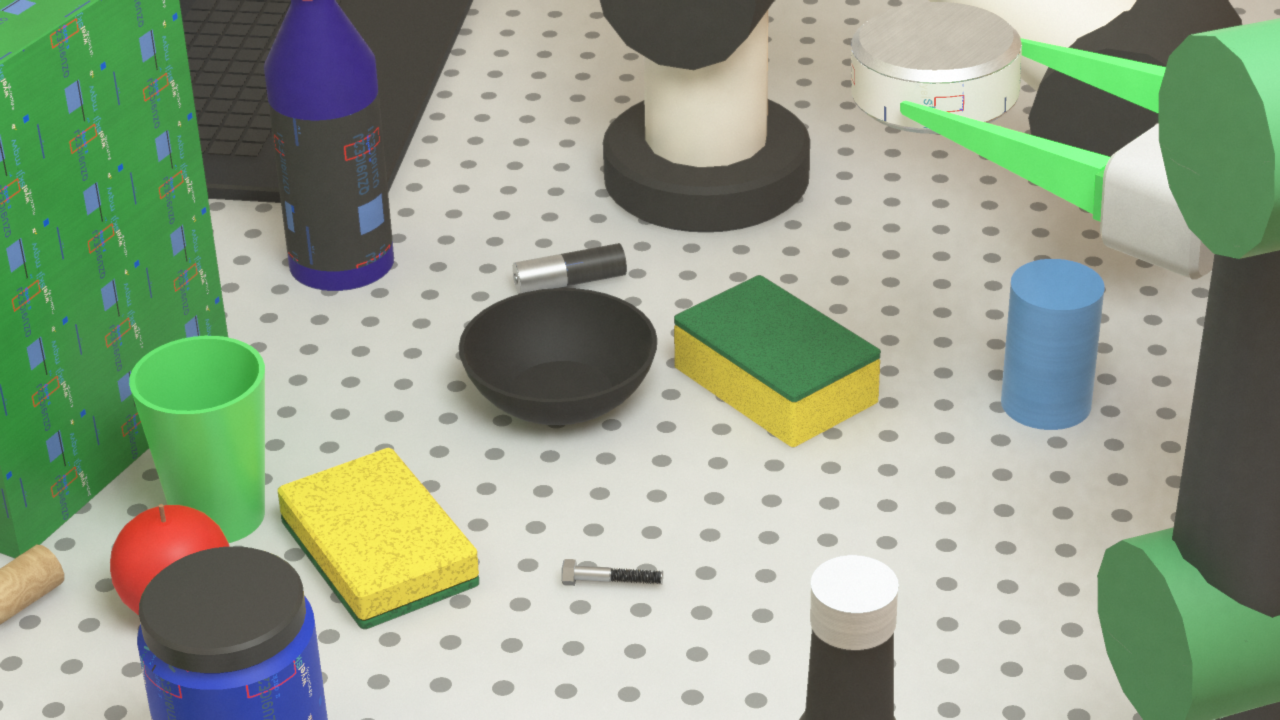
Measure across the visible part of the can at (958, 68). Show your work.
Physical size: about 8.3 cm
Opposite edges: (851, 68), (1020, 68)
Size in the image = 1020 - 851 = 169 px
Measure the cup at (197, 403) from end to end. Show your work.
Physical size: about 9.5 cm
Opposite edges: (197, 336), (197, 509)
Size in the image = 509 - 336 = 173 px
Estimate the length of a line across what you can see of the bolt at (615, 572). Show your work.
Physical size: about 5.4 cm
Opposite edges: (561, 572), (662, 572)
Size in the image = 662 - 561 = 101 px
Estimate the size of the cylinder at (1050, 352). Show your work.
Physical size: about 9.9 cm
Opposite edges: (1043, 429), (1060, 259)
Size in the image = sqrt((1060 - 1043)^2 + (429 - 259)^2) = 171 px
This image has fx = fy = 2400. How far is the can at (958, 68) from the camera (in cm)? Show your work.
Depth = focal length * physical size / size in the image = 2400 * 8.3 / 169 = 117.9 cm
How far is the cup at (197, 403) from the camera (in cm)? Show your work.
Depth = focal length * physical size / size in the image = 2400 * 9.5 / 173 = 131.8 cm
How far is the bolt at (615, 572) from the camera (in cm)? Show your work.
Depth = focal length * physical size / size in the image = 2400 * 5.4 / 101 = 128.3 cm
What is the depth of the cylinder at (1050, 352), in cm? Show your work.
Depth = focal length * physical size / size in the image = 2400 * 9.9 / 171 = 138.9 cm
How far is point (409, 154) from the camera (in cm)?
166.3
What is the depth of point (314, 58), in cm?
143.8
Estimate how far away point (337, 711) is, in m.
1.21
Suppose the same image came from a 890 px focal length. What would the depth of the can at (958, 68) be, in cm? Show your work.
Depth = focal length * physical size / size in the image = 890 * 8.3 / 169 = 43.7 cm
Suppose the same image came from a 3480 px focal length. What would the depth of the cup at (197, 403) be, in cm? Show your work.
Depth = focal length * physical size / size in the image = 3480 * 9.5 / 173 = 191.1 cm
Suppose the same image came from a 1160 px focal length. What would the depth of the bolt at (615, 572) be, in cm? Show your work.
Depth = focal length * physical size / size in the image = 1160 * 5.4 / 101 = 62.0 cm
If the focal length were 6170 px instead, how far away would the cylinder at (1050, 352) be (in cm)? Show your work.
Depth = focal length * physical size / size in the image = 6170 * 9.9 / 171 = 357.2 cm
